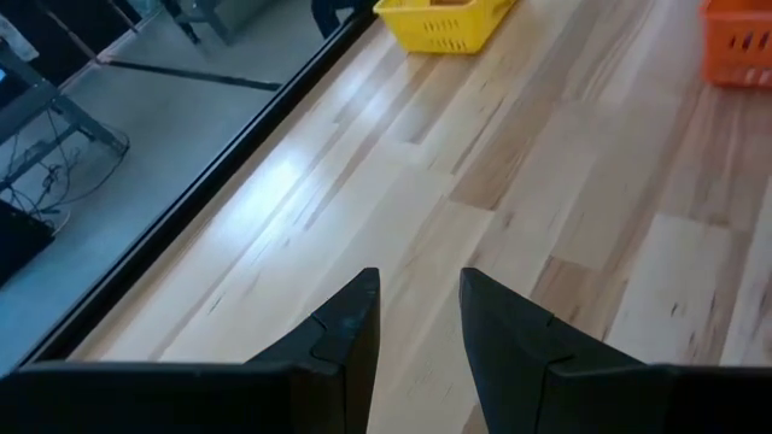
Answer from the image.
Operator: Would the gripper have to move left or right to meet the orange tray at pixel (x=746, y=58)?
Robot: Right.
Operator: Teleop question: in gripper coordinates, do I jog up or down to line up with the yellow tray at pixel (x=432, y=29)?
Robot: Up.
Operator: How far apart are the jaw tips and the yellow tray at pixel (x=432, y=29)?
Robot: Around 13.3 in.
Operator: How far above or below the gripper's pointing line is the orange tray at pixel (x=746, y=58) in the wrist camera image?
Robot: Up by 2.7 in.
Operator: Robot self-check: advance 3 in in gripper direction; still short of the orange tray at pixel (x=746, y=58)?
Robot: Yes.
